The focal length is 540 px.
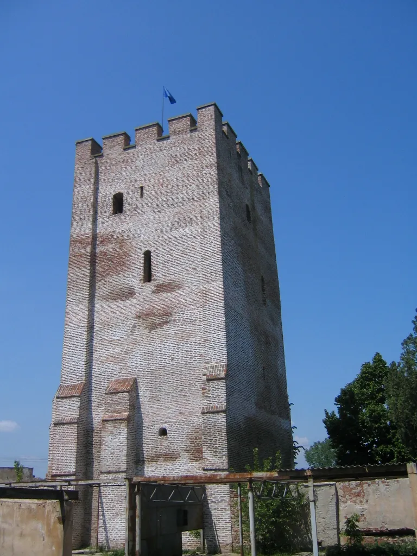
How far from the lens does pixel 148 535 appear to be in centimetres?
1086

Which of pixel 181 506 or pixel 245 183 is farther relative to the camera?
pixel 245 183

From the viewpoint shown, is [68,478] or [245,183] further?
[245,183]

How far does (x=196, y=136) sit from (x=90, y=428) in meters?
10.4

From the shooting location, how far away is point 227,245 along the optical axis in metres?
17.5

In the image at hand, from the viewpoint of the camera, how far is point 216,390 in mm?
14977

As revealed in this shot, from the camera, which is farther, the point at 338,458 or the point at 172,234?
the point at 338,458

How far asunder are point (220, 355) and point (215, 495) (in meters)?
3.74

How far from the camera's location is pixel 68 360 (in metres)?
17.4

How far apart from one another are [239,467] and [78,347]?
6435 millimetres

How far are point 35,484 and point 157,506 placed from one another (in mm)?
4967

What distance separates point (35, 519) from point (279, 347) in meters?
13.3

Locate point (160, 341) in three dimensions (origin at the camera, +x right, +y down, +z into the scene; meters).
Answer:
(-1.46, 1.97, 16.58)

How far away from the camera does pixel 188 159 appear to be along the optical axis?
18734 millimetres

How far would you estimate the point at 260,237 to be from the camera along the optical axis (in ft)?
70.6

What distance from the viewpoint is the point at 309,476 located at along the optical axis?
11.8 m

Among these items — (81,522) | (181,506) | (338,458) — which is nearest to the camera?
(181,506)

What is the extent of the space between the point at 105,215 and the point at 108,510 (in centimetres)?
981

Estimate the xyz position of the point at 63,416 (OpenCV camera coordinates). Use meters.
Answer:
(-4.47, 4.25, 16.55)

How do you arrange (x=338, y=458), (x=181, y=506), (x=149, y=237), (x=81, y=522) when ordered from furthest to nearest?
(x=338, y=458), (x=149, y=237), (x=81, y=522), (x=181, y=506)

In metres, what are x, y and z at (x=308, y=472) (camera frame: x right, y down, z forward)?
(2.19, 4.28, 11.83)

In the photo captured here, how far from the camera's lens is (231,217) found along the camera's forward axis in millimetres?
18531

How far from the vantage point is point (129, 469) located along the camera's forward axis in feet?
49.6
